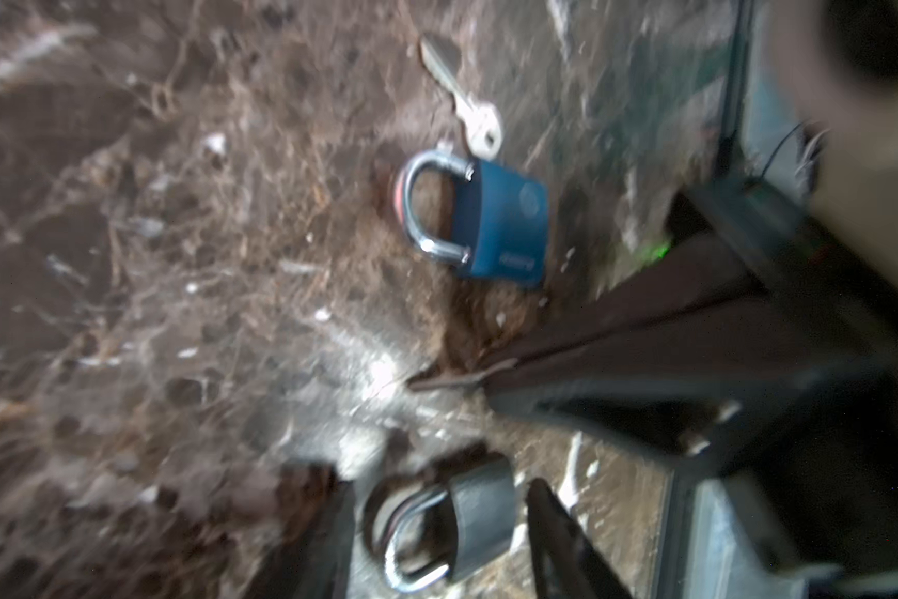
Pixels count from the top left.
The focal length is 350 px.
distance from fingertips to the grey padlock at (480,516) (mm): 27
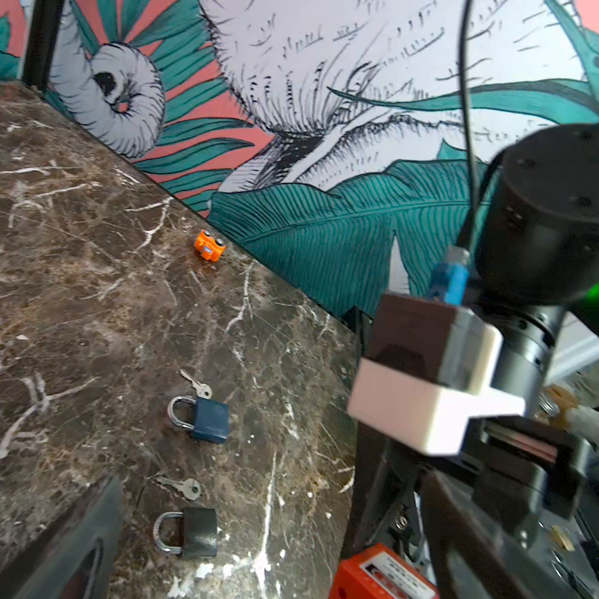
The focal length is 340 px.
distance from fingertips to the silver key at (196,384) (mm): 290
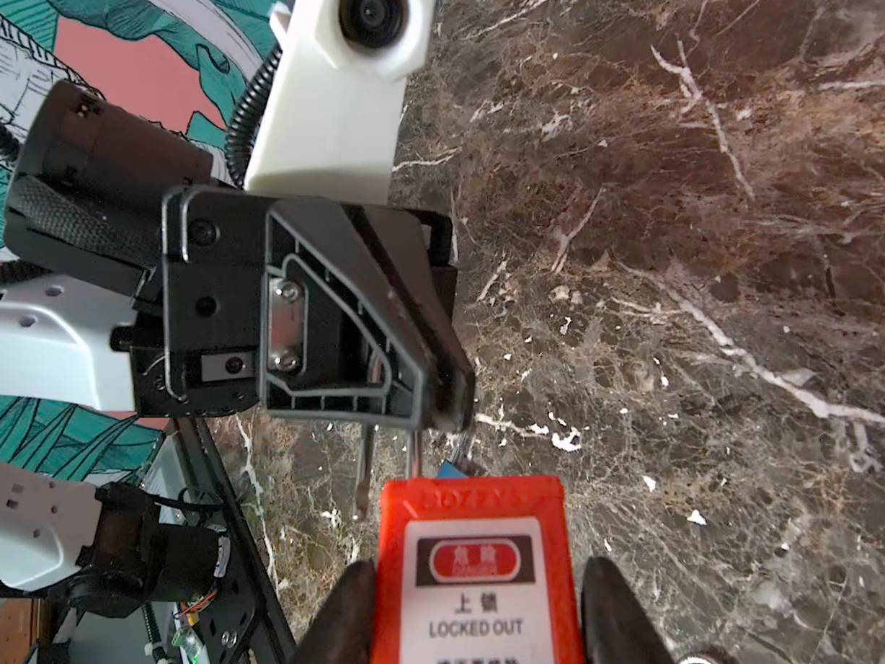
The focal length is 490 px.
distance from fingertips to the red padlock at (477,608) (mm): 9
